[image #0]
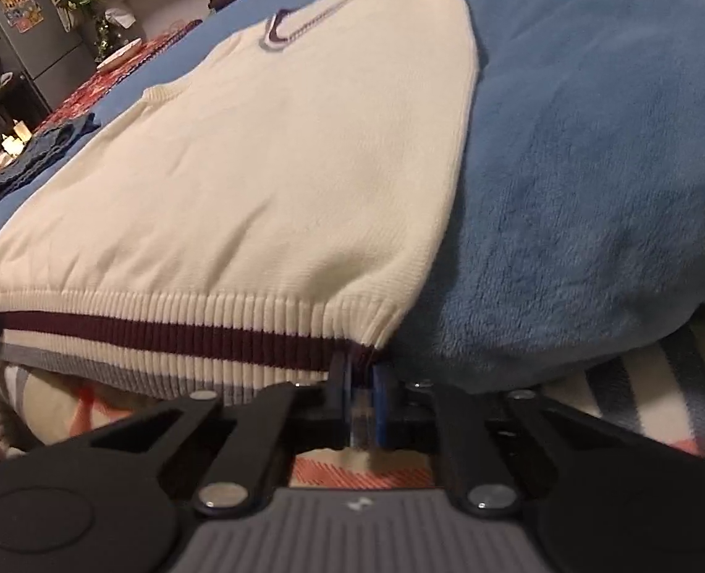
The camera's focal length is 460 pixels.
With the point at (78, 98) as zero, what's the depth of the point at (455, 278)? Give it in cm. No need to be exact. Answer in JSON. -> {"value_cm": -121}
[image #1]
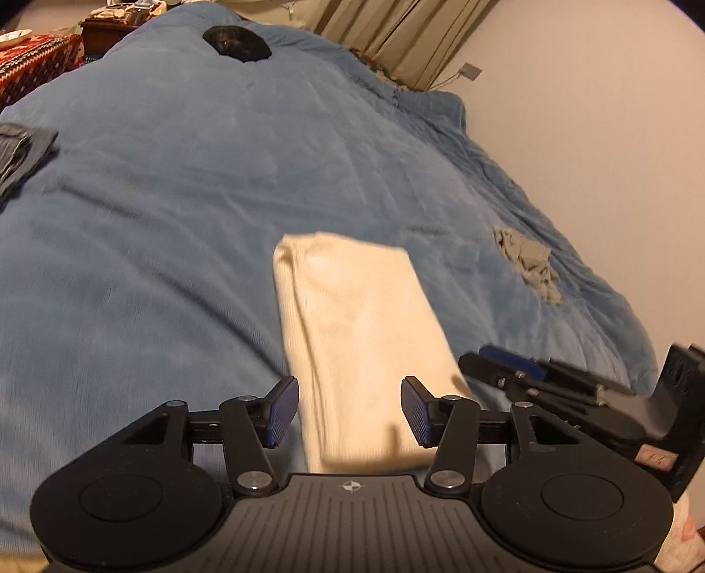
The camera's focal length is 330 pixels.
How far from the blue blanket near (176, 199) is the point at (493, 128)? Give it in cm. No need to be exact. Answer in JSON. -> {"value_cm": 157}
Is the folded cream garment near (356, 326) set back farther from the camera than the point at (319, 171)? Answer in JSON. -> {"value": false}
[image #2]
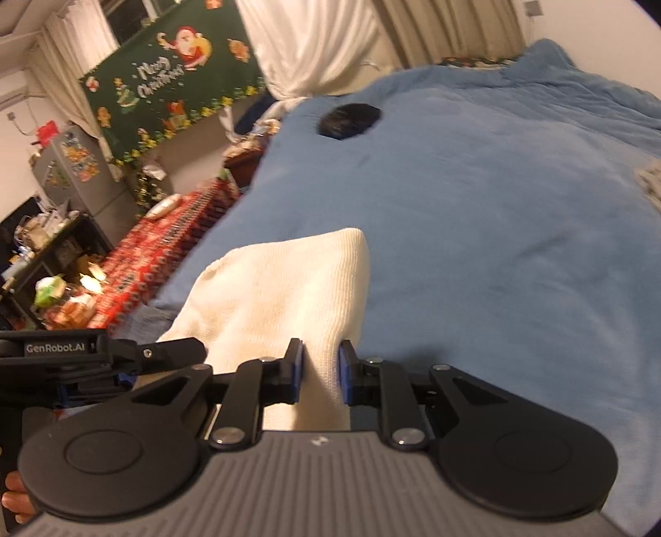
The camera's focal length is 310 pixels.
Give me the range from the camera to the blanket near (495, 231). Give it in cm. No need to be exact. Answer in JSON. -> {"value_cm": 35}
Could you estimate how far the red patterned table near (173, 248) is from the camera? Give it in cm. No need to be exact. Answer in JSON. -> {"value_cm": 100}
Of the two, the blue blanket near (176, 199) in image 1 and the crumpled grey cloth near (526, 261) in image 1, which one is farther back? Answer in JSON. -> {"value": "crumpled grey cloth"}
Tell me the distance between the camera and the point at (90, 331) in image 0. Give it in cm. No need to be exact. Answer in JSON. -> {"value_cm": 23}
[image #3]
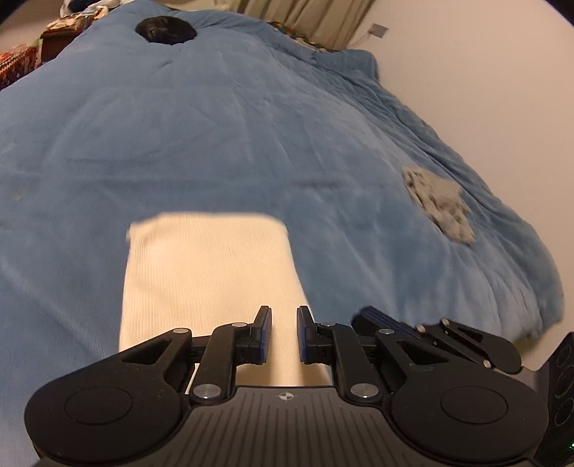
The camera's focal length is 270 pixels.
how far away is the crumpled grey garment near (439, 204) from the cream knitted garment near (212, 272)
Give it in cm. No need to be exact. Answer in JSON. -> {"value_cm": 52}
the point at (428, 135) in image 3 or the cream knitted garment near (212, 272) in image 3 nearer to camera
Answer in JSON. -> {"value": "cream knitted garment near (212, 272) in image 3"}
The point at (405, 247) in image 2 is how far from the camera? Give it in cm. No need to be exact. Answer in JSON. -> {"value_cm": 43}
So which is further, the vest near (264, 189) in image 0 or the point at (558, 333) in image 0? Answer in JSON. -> {"value": "vest near (264, 189) in image 0"}
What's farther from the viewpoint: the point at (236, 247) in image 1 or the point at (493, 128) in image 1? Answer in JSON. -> {"value": "point at (493, 128) in image 1"}
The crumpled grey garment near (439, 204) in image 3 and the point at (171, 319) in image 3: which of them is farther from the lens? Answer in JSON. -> {"value": "crumpled grey garment near (439, 204) in image 3"}
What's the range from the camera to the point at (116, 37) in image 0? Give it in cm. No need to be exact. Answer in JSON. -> {"value_cm": 240}
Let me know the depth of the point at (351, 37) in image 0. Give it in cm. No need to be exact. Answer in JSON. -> {"value_cm": 36}
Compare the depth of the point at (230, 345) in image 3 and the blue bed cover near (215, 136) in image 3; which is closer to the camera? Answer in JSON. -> {"value": "point at (230, 345) in image 3"}
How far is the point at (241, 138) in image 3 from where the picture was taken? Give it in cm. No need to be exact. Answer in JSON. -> {"value_cm": 36}
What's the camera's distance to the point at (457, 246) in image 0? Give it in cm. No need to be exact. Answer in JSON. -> {"value_cm": 16}
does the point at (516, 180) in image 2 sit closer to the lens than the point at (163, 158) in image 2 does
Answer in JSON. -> {"value": true}
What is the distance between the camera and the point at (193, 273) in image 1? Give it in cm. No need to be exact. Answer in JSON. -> {"value_cm": 23}
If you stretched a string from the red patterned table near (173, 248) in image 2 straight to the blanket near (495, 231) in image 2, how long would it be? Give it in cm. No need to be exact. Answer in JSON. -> {"value_cm": 100}
